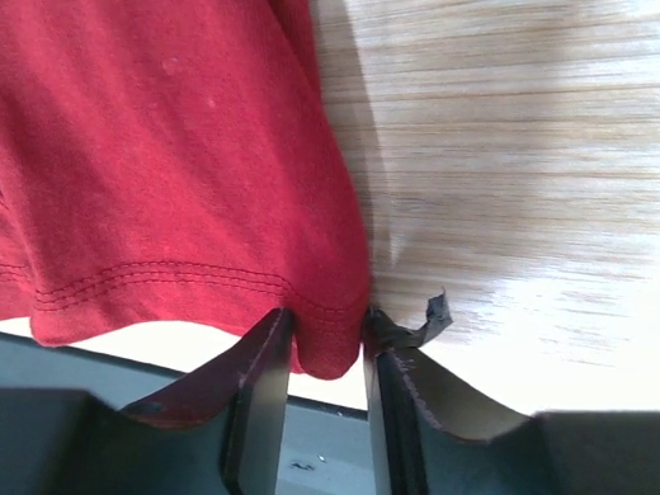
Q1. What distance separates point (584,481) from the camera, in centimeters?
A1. Looks like 3.0 cm.

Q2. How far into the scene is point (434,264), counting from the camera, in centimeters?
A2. 12.5 cm or so.

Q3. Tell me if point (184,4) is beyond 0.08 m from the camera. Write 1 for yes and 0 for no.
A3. 1

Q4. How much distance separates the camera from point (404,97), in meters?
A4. Somewhere near 0.101 m.

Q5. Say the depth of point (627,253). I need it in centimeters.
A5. Somewhere near 10.4 cm.

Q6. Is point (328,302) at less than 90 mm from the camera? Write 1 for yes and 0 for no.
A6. 0

